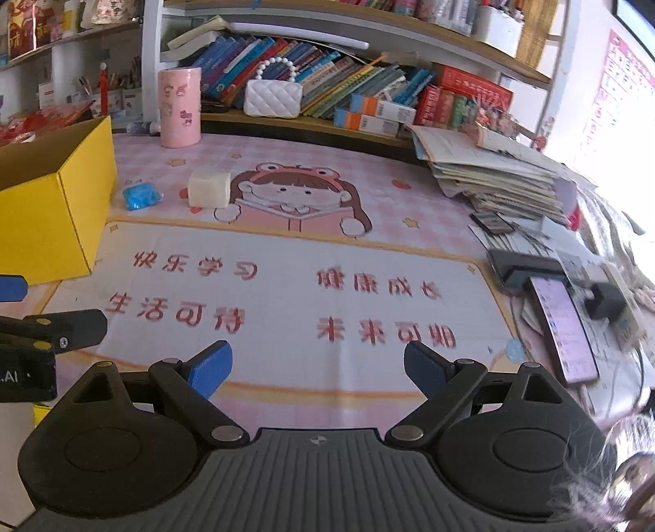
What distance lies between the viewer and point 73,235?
0.220 m

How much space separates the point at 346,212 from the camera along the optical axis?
0.415m

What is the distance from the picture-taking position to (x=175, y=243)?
0.313 m

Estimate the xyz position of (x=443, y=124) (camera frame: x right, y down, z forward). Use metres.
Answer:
(0.335, -0.394, 0.697)

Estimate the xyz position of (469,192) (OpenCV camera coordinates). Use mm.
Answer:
(276, -146, 494)

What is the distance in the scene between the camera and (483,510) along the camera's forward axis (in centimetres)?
3.3

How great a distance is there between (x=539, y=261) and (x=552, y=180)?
0.685 ft

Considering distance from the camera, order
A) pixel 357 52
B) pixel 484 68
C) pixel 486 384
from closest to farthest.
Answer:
pixel 486 384, pixel 357 52, pixel 484 68

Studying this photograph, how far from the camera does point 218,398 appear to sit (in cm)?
19.8

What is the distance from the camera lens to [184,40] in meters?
0.502

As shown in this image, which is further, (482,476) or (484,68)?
(484,68)

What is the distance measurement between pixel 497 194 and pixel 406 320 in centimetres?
36.6

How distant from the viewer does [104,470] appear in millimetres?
37

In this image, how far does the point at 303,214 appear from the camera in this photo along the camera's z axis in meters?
0.393

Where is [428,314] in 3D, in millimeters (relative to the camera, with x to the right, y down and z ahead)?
(111, 42, 291)

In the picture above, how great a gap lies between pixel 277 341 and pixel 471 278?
0.252 m

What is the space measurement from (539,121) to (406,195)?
17.82 inches

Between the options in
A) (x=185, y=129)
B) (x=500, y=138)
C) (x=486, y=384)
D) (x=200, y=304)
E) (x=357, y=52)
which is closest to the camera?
(x=486, y=384)

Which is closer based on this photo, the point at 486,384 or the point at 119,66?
the point at 486,384

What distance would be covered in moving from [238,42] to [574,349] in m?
0.841

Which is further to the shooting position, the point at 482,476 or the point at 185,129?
the point at 185,129

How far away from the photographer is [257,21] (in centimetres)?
54.3

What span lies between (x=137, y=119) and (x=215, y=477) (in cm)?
91.6
